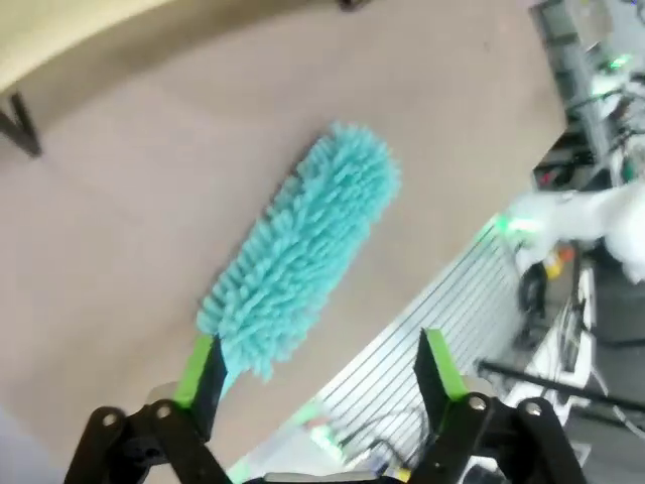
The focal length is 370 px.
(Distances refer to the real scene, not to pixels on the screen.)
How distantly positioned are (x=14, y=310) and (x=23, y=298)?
0.056 feet

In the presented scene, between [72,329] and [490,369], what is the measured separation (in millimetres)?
960

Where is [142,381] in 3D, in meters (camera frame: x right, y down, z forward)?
(-0.197, 0.151, 0.370)

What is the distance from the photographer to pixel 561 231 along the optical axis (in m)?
0.77

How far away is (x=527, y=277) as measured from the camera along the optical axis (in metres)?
0.94

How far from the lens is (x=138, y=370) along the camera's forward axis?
0.37 m

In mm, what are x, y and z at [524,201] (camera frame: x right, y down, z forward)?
(552, -128, 847)

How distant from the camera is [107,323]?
347 millimetres

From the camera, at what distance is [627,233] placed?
24.28 inches

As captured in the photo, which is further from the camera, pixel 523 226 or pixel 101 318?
pixel 523 226

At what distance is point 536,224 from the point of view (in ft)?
2.66

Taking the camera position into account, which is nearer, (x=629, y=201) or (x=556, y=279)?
(x=629, y=201)

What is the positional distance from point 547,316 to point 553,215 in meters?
0.38

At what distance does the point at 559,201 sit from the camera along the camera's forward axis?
2.513ft

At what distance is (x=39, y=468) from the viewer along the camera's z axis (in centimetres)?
29.3

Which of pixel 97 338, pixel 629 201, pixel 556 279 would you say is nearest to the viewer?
pixel 97 338

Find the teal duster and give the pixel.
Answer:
(303, 243)

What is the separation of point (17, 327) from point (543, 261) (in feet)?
3.89
